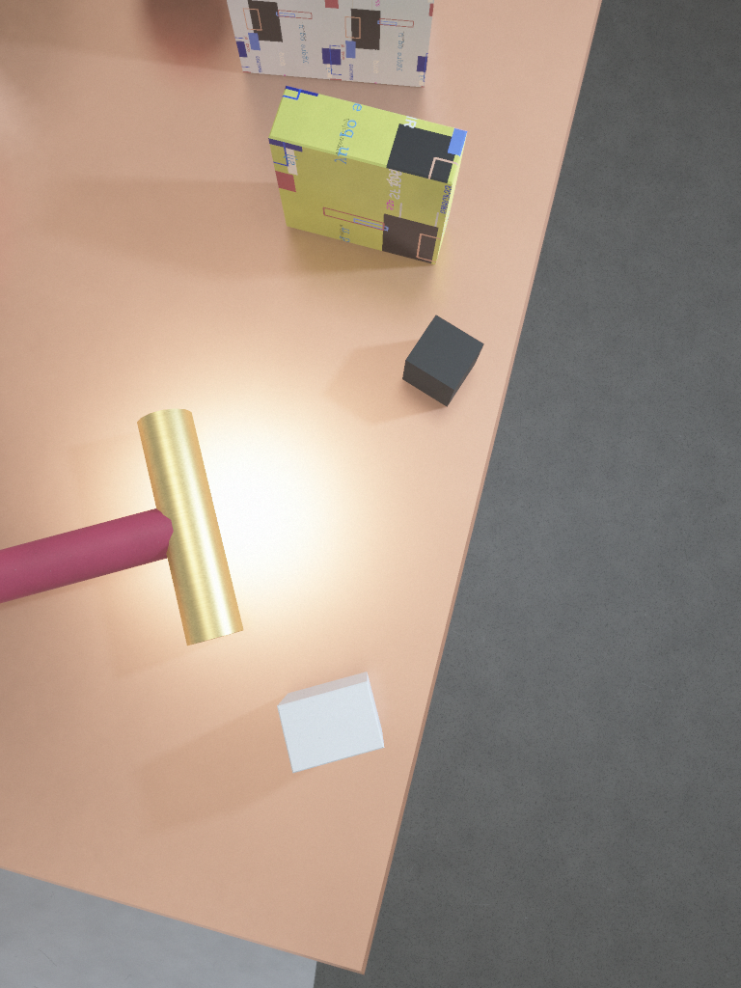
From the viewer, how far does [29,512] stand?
0.33m

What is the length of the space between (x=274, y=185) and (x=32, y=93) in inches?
5.85

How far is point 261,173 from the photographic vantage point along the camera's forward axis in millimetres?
361

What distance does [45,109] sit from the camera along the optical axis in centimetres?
36.6

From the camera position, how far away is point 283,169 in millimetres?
307

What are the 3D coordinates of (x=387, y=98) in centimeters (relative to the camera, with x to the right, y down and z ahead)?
(1.0, -22.3, 36.9)

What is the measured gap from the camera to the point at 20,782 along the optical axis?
30.8 cm

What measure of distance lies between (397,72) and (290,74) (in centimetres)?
6.1

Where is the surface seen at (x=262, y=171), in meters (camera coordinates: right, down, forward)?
(-0.059, -0.178, 0.361)

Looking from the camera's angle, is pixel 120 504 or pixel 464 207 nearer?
pixel 120 504

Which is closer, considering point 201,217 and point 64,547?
point 64,547

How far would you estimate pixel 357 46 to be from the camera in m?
0.35

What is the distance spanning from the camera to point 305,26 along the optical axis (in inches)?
13.28

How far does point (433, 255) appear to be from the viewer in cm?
34.3

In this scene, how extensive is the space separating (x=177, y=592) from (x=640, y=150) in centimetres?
145.1

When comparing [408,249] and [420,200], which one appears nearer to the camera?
[420,200]

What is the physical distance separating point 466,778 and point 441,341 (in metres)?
1.02
